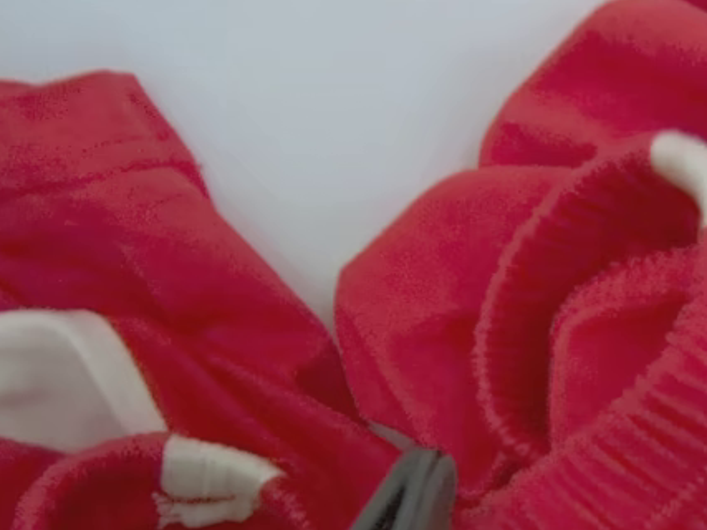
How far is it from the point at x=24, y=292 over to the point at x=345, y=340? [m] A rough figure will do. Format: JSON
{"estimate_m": 0.06}
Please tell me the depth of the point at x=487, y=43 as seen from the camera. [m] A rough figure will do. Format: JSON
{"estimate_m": 0.18}
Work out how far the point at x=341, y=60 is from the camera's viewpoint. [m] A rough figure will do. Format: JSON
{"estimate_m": 0.18}
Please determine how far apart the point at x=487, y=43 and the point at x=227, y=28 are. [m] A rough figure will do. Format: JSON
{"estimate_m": 0.05}
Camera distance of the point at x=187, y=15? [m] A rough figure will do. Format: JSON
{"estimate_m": 0.18}
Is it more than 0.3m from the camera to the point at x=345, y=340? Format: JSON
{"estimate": false}
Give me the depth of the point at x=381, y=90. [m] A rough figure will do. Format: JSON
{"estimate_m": 0.18}
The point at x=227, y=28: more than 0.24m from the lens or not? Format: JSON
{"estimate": false}
